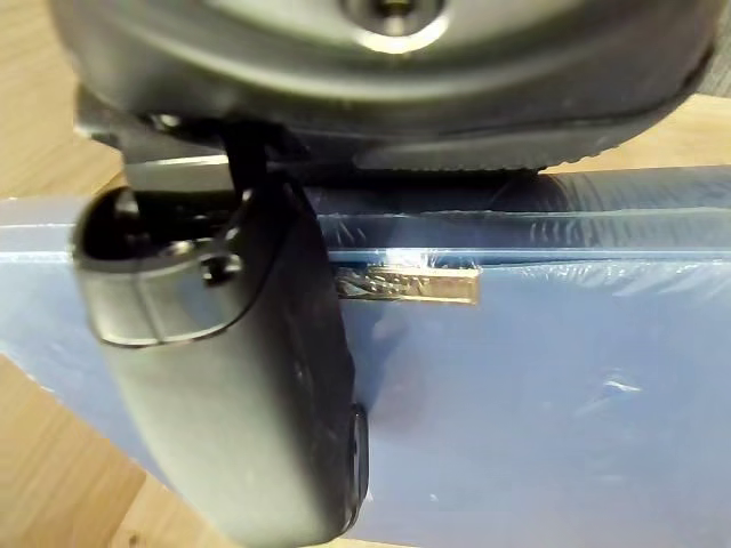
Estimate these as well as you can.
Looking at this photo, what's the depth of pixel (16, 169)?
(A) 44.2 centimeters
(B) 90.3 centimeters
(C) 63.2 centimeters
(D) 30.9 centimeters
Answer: (D) 30.9 centimeters
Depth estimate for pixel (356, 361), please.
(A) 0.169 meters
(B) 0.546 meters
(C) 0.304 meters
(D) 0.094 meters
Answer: (D) 0.094 meters
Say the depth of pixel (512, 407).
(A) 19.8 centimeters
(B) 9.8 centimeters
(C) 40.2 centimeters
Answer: (B) 9.8 centimeters
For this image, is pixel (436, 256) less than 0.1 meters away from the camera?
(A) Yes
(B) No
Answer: (A) Yes
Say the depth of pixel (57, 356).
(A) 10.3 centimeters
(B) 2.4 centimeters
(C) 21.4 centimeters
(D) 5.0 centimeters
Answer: (A) 10.3 centimeters
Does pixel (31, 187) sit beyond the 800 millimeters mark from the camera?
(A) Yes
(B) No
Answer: (B) No
